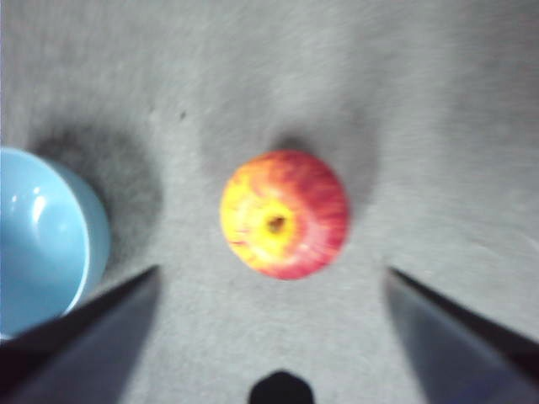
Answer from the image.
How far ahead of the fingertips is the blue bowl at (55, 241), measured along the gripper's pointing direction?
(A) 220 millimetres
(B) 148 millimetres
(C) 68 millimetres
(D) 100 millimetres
B
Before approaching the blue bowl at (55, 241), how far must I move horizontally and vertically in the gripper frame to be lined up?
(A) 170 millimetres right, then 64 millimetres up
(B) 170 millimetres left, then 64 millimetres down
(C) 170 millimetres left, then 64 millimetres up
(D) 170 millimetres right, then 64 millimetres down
B
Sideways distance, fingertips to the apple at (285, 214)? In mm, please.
5 millimetres right
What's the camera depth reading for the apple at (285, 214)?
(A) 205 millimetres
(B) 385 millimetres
A
